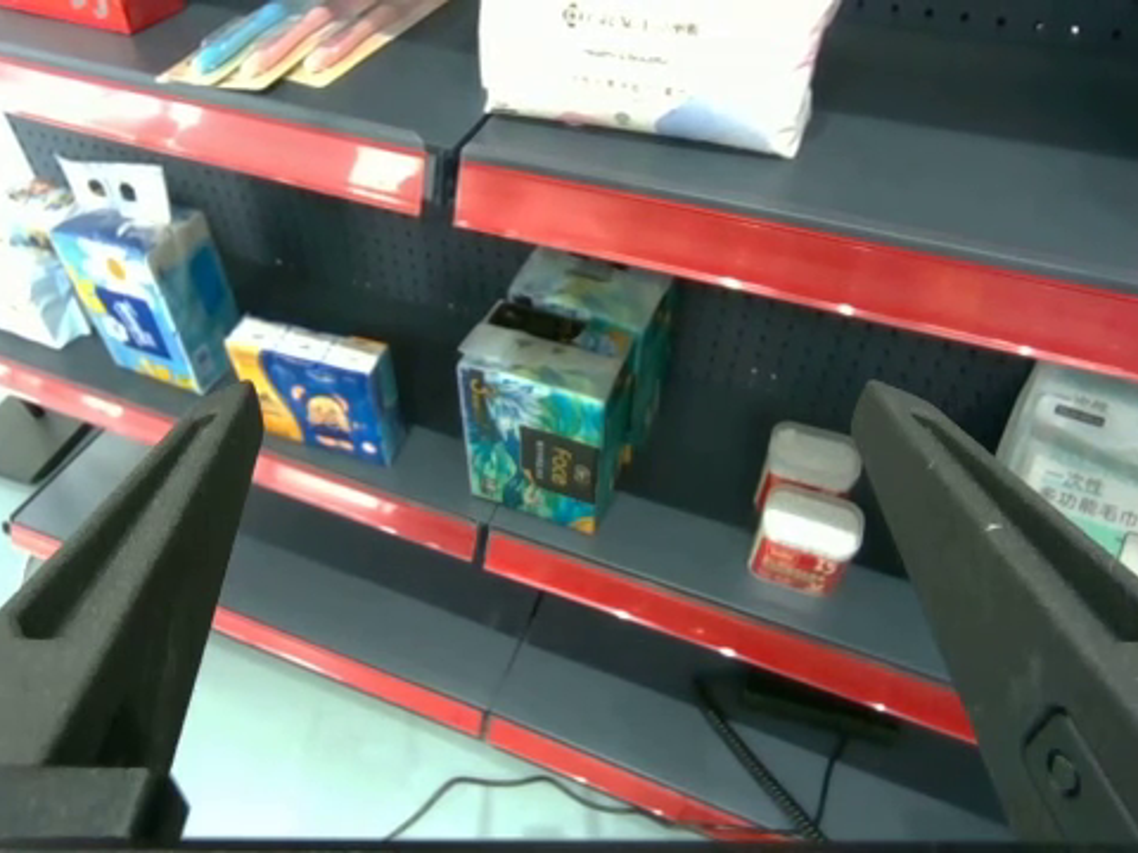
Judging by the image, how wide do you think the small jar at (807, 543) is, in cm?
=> About 7.8 cm
